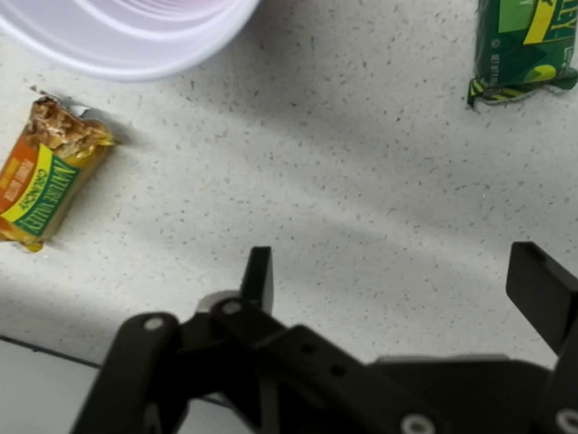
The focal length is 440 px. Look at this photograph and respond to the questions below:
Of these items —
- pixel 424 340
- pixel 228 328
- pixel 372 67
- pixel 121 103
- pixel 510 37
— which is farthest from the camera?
pixel 424 340

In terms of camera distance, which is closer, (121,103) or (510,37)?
(510,37)

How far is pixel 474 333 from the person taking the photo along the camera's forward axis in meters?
0.325

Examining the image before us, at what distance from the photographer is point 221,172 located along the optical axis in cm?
27.3

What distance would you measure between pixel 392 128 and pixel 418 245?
84 millimetres

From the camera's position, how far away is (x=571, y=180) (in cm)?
25.1

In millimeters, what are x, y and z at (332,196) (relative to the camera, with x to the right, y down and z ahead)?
(27, -13, 274)

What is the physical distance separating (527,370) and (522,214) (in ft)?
0.671

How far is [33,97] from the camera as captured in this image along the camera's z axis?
0.853ft

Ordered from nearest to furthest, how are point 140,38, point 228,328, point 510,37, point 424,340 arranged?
point 228,328 < point 140,38 < point 510,37 < point 424,340

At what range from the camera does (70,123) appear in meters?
0.248

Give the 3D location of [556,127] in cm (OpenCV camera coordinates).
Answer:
(14.7, -4.9, 23.5)

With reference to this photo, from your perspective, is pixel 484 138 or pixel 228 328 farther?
pixel 484 138

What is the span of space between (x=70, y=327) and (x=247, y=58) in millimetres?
268

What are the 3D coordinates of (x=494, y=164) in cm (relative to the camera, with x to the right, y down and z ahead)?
(12.0, -3.1, 25.0)

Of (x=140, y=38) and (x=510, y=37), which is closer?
(x=140, y=38)

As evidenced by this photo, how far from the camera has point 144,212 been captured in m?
0.296

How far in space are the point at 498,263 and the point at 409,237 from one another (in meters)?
0.064

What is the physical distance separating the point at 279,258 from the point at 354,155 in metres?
0.093

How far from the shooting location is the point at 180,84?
0.806ft

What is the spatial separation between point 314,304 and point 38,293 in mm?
213

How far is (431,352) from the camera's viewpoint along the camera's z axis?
1.118ft

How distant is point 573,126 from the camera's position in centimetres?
23.3
